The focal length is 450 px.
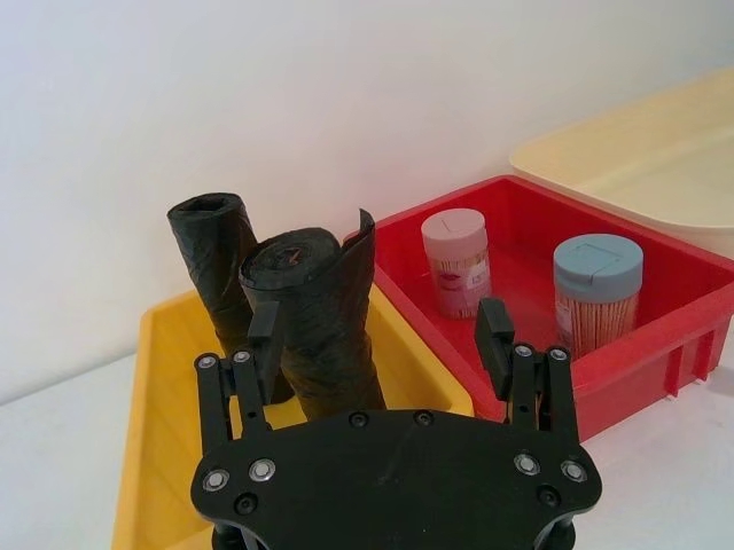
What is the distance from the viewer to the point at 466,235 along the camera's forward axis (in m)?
0.35

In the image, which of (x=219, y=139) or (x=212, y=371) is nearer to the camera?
(x=212, y=371)

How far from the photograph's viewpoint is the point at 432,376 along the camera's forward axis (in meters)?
0.23

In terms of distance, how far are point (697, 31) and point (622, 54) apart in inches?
4.55

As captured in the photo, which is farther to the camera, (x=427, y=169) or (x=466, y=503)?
(x=427, y=169)

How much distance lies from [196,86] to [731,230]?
404 millimetres

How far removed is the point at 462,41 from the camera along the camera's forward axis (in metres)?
0.46

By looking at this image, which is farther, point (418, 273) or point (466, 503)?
point (418, 273)

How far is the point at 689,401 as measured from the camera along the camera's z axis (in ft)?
0.95

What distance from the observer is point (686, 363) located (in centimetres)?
28.3

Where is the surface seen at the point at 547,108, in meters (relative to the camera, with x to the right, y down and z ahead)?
(0.215, -0.200, 0.531)

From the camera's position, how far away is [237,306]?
0.30 m

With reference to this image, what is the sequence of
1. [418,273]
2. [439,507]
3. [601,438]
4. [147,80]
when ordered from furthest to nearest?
[418,273], [147,80], [601,438], [439,507]

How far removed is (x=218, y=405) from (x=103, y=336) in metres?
0.35

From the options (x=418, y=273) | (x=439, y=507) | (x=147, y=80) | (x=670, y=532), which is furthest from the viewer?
(x=418, y=273)

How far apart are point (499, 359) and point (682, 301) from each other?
0.707ft

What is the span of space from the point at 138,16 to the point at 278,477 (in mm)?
365

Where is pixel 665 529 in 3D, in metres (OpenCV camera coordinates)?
(0.155, 0.131, 0.232)

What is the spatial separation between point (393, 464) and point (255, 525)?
1.31 inches

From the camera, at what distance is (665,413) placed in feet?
0.94

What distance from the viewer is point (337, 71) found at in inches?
16.34

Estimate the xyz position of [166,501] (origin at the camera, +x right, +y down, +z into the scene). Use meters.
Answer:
(-0.108, 0.122, 0.242)

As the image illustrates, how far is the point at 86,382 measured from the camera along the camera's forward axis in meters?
0.42
